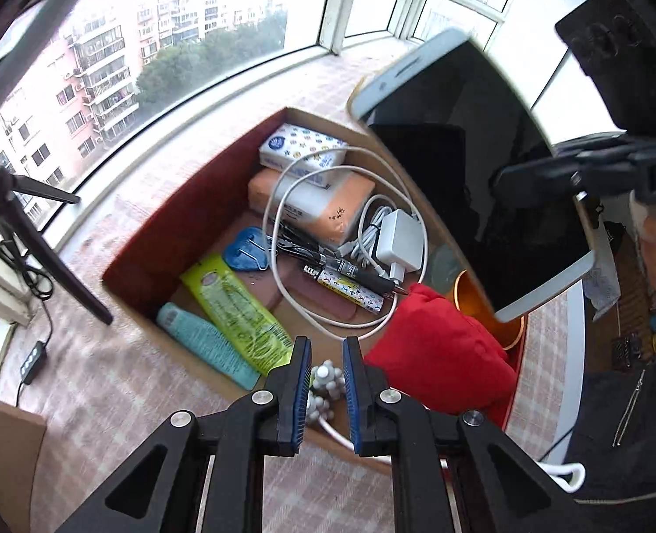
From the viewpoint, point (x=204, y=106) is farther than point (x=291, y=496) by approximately 197 millimetres.
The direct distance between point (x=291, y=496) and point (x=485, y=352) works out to 194 millimetres.
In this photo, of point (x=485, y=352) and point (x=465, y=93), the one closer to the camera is point (x=465, y=93).
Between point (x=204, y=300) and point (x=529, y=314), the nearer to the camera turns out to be point (x=204, y=300).
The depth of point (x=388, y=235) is 260 millimetres.
